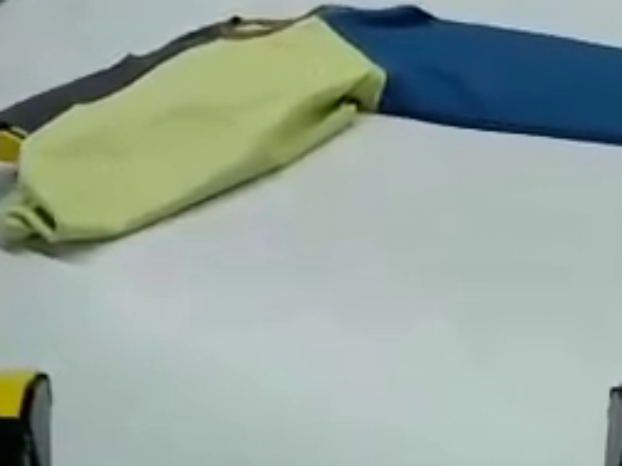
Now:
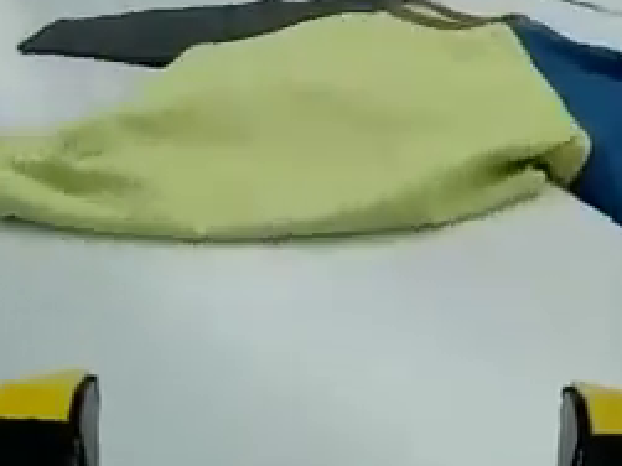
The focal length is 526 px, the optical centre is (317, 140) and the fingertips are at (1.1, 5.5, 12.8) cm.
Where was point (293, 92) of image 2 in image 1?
[153, 117]
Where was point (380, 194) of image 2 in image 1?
[232, 160]
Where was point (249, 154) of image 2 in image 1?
[129, 168]
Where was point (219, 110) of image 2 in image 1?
[106, 141]
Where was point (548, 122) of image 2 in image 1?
[351, 70]
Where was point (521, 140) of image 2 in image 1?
[329, 85]
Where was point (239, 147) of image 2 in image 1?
[119, 166]
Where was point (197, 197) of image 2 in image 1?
[97, 207]
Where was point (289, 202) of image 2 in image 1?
[166, 189]
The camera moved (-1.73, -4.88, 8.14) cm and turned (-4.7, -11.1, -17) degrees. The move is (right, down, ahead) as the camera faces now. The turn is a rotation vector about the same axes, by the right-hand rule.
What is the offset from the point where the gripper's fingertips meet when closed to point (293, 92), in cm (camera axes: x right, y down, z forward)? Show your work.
In image 1: (153, 117)
Lens distortion: too large to triangulate
Depth by eye ≈ 33.5 cm
Right of the camera = (x − centre x) × depth / focal length = (293 − 317) × 33.5 / 526 = -1.5 cm
Down from the camera = (y − centre y) × depth / focal length = (92 − 140) × 33.5 / 526 = -3.1 cm
Offset = (right, down, depth) − fingertips = (-1.5, -3.1, 33.5) − (1.1, 5.5, 12.8) = (-2.6, -8.6, 20.7) cm
Between the fingers? no
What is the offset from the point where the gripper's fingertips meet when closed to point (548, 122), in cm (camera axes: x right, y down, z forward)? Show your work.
In image 1: (351, 70)
Lens distortion: large, but it has little effect on this depth
Corrected for the turn = (351, 70) rotated by (4.7, 11.1, 17) degrees = (483, 52)
Disparity in y = 52 − 122 = -70 px
Pixels from centre = 52 − 140 = -88 px
Depth = (focal length × move down − pixels from centre × move ahead) / disparity = (526 × (-4.88) − (-88) × 8.14) / (-70) = (-2566.88 − (-716.32)) / (-70) = -1850.56 / (-70) = 26.4 cm
Right of the camera ≈ 12.4 cm
Down from the camera ≈ -1.0 cm
Offset = (right, down, depth) − fingertips = (12.4, -1.0, 26.4) − (1.1, 5.5, 12.8) = (11.3, -6.5, 13.6) cm
Between the fingers? no
